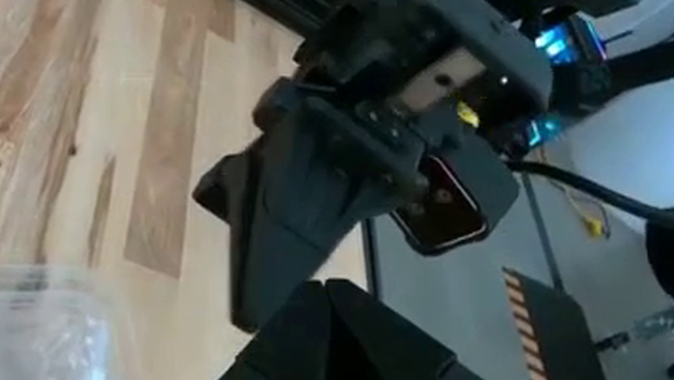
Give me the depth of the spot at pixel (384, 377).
70 millimetres

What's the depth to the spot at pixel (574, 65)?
784 millimetres

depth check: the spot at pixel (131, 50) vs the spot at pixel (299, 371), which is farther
the spot at pixel (131, 50)

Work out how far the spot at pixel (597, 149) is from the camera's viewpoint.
3407 millimetres

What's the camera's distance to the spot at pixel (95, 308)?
368 millimetres

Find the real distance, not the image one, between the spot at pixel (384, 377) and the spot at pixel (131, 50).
501 millimetres

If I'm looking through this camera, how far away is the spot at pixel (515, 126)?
213 millimetres

